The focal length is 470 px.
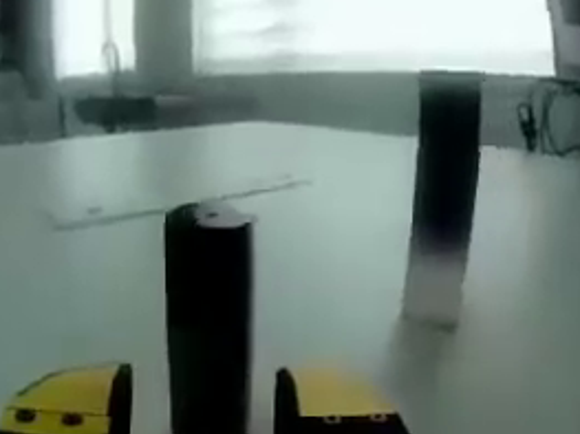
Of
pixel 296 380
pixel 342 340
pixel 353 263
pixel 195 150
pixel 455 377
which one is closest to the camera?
pixel 296 380

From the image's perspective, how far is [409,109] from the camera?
1.423 m

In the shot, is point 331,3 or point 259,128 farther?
point 331,3

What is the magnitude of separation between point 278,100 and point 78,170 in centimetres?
129.3

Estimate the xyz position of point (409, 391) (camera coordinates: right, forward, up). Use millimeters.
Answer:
(56, 196, -77)

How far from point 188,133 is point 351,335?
871mm

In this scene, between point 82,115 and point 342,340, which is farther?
point 82,115

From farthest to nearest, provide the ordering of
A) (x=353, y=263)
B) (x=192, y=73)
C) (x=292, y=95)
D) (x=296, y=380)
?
(x=192, y=73) → (x=292, y=95) → (x=353, y=263) → (x=296, y=380)

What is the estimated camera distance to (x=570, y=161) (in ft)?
2.359

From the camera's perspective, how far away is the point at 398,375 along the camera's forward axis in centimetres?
20.7

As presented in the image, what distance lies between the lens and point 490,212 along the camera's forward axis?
0.445 m

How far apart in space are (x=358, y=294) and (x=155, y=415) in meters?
0.152

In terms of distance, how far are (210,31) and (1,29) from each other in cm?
351.6

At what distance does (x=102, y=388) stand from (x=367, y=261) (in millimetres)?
255

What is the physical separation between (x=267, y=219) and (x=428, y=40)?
3.678 ft

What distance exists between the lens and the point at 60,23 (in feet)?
10.124

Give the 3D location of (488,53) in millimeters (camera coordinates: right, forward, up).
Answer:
(585, 1188, 434)

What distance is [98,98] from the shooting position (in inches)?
86.11

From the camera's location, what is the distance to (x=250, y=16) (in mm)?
1829

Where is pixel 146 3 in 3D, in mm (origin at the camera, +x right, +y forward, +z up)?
(-767, 2333, 1201)

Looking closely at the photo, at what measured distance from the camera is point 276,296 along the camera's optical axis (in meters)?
0.286

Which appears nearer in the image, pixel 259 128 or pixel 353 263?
pixel 353 263

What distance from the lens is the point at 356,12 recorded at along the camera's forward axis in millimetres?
1467
